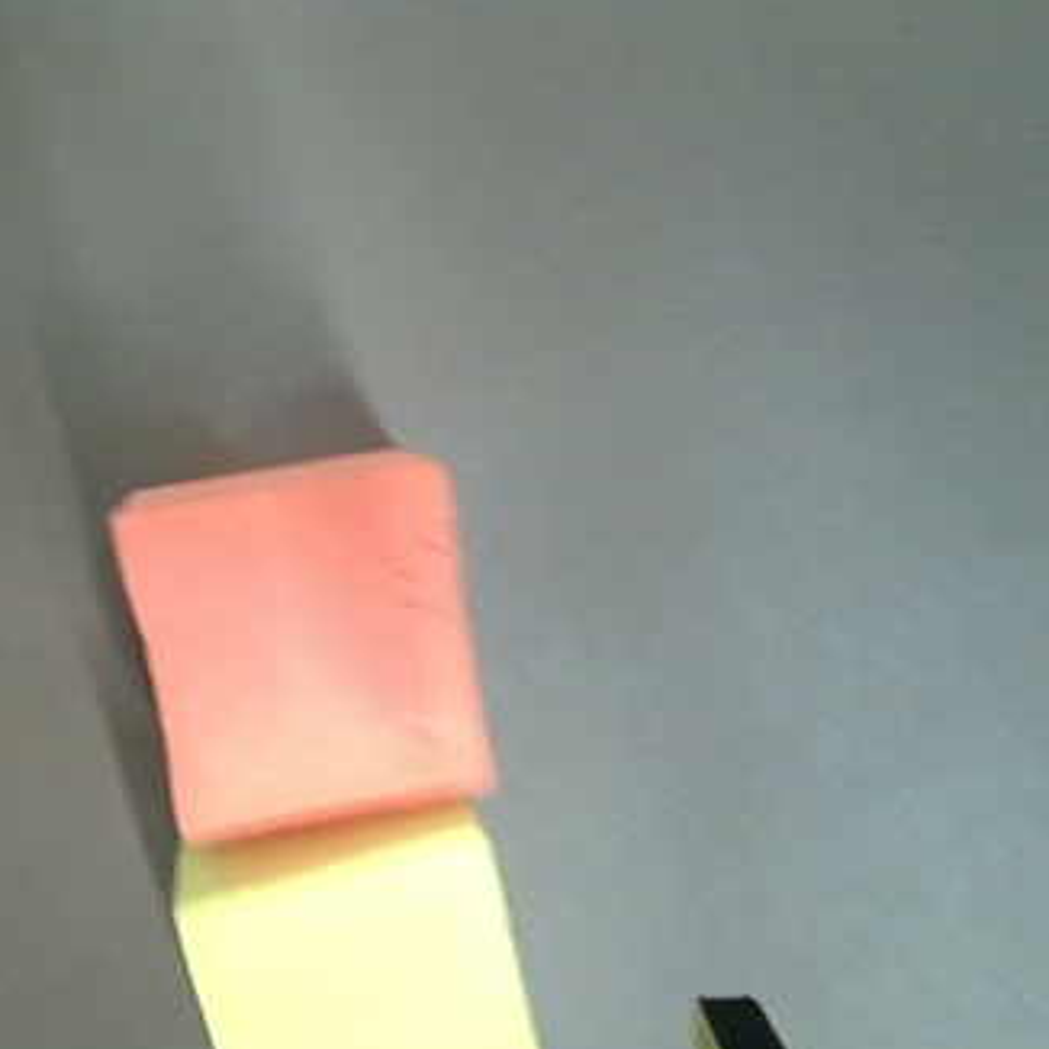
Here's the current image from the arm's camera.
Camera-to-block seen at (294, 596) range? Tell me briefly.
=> Around 22.9 centimetres.
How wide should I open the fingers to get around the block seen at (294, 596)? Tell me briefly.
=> Something like 5.8 centimetres.
